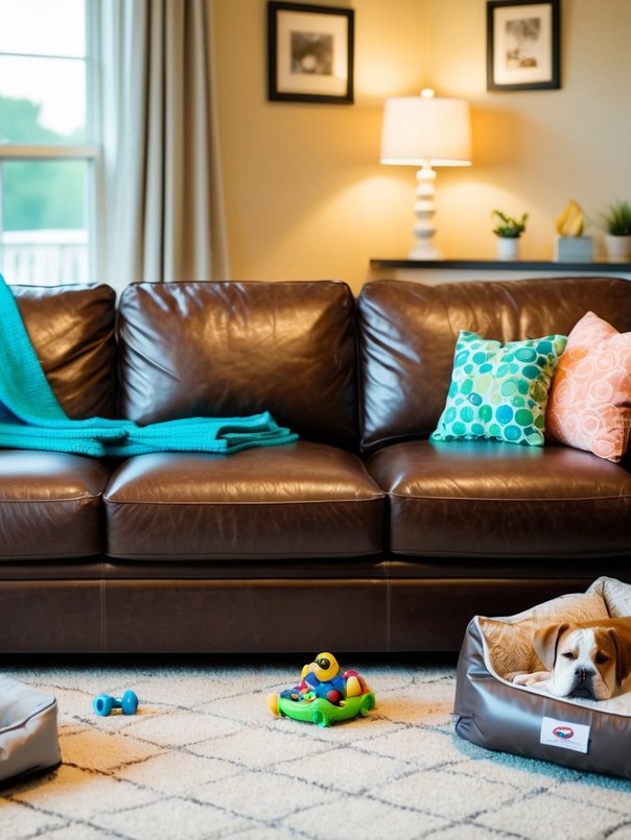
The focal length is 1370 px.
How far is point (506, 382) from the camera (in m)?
3.494
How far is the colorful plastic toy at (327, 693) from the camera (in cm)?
286.5
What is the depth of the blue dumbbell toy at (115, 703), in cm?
288.3
